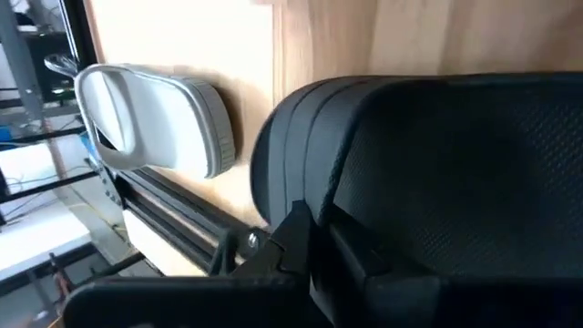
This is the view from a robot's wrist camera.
Which object, point (220, 213) or the matte black ribbed-strap slide sandal at (428, 173), has more distance to the camera? -> point (220, 213)
Report the depth value at point (443, 86). I need it in centimetres. A rough figure will do. -> About 10 centimeters from the camera.
What's the camera's distance to point (461, 193) in centimetres? A rough figure will do. -> Point (461, 193) sits about 12 centimeters away.
Between point (345, 39) and the matte black ribbed-strap slide sandal at (428, 173), how far is it in centimetres? A rough figure will do. -> roughly 8 centimeters
how far away is point (345, 39) from the camera in this shot
I need it in centimetres. A rough figure will do. -> 15 centimeters, roughly.
Estimate the distance between the camera and point (385, 175). I need it in centimetres. A rough figure will do. -> The depth is 13 centimeters.
